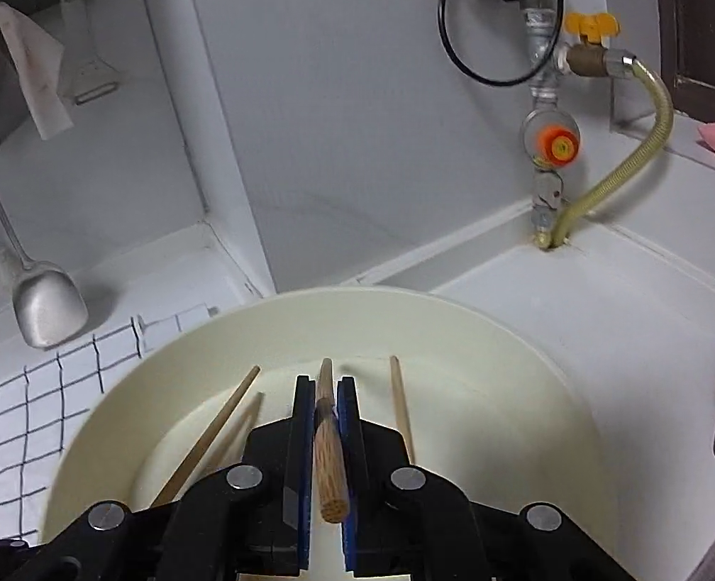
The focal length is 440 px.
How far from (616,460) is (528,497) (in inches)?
3.13

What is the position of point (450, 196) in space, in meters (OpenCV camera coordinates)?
(0.083, -0.083, 0.377)

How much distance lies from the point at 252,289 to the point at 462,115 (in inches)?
9.39

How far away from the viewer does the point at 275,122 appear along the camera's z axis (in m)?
0.27

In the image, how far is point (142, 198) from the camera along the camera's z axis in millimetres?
485

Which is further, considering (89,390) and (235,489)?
(89,390)

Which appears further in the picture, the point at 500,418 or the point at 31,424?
the point at 31,424

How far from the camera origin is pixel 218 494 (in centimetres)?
6.9

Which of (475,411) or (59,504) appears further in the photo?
(475,411)

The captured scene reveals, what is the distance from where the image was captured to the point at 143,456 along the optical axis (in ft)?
0.83

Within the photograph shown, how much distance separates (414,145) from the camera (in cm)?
33.4

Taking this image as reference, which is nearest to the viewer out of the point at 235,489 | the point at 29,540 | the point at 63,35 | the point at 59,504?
the point at 235,489

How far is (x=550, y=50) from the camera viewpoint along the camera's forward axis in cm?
29.2

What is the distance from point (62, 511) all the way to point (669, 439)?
380mm

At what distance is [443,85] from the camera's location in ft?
1.05

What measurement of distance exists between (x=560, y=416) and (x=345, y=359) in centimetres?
15.7

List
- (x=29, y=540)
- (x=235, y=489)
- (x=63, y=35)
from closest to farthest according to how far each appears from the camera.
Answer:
(x=235, y=489), (x=29, y=540), (x=63, y=35)

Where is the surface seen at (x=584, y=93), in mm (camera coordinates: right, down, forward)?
(210, -178, 330)

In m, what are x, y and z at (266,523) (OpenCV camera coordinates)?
(-0.015, 0.041, 0.068)

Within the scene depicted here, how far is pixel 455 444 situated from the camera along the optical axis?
0.24 m

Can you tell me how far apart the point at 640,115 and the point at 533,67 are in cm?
13.3

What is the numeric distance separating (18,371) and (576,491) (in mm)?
498

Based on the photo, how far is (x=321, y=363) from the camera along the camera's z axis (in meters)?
0.31
